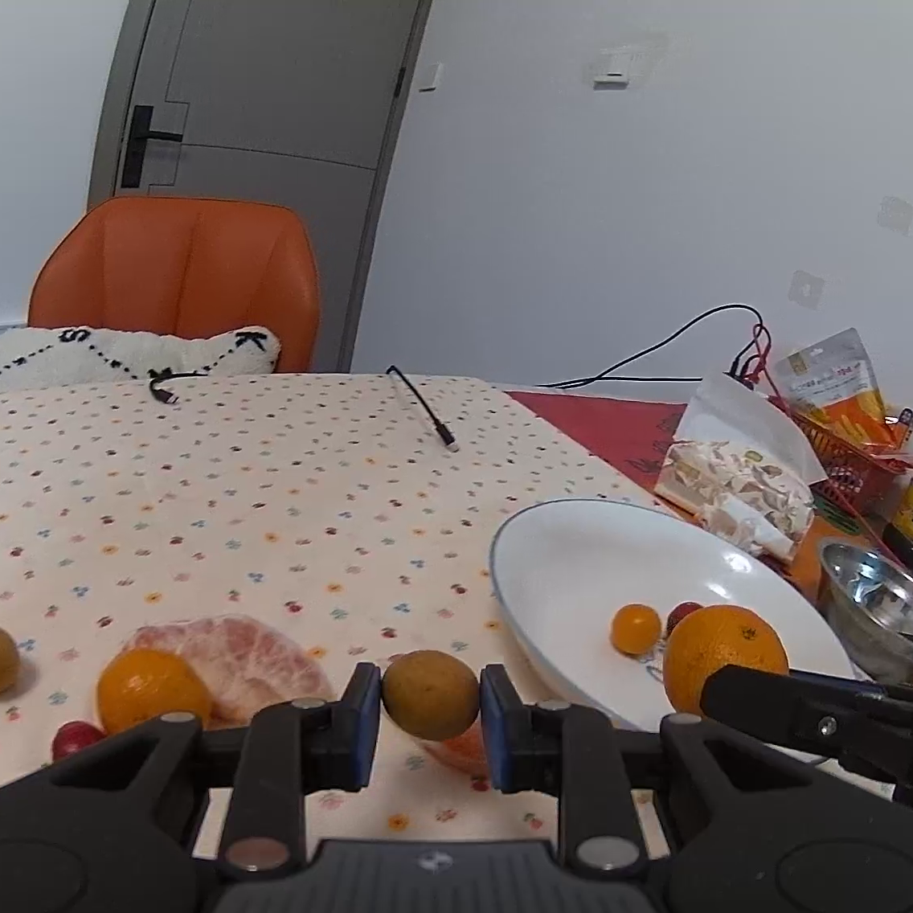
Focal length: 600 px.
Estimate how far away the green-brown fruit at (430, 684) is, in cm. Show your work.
Physical size ≈ 2.2 cm
Endpoints: (430, 650), (430, 740)
Size in pixels = 740 − 650 = 90 px
Depth = focal length × physical size ÷ size in pixels = 600 × 2.2 ÷ 90 = 14.7 cm
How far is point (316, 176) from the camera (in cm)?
152.7
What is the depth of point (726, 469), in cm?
46.0
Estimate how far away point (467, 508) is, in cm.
40.0
